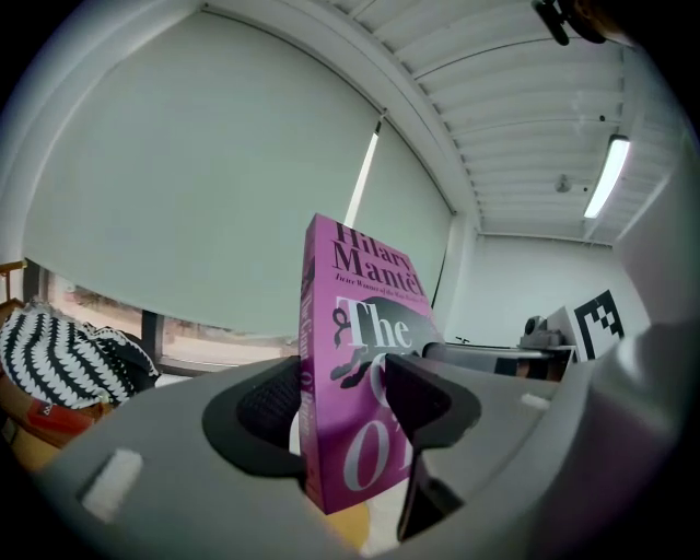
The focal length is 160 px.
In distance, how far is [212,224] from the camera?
1.844 feet

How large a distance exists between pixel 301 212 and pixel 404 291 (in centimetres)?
78.3

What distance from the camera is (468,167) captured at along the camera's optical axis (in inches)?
64.85

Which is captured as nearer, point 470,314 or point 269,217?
point 269,217

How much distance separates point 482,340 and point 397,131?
10.675 ft

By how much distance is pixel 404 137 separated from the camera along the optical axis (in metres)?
1.250

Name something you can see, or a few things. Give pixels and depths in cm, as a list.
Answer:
- book (357, 360): 9.9 cm

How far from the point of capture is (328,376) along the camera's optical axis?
0.088 meters

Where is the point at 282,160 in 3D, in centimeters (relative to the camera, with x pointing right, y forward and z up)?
(-31.2, 69.1, 57.8)

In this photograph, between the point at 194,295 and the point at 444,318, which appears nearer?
the point at 194,295

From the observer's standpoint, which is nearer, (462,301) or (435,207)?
(435,207)

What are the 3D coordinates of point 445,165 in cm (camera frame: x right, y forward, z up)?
(114.3, 152.2, 128.1)

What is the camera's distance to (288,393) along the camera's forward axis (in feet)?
0.252

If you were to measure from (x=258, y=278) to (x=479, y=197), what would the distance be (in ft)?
10.302

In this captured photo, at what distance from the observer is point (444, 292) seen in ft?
6.768

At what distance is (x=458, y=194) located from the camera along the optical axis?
1885mm

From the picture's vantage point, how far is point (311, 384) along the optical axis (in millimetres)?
84

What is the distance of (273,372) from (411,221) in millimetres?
1617
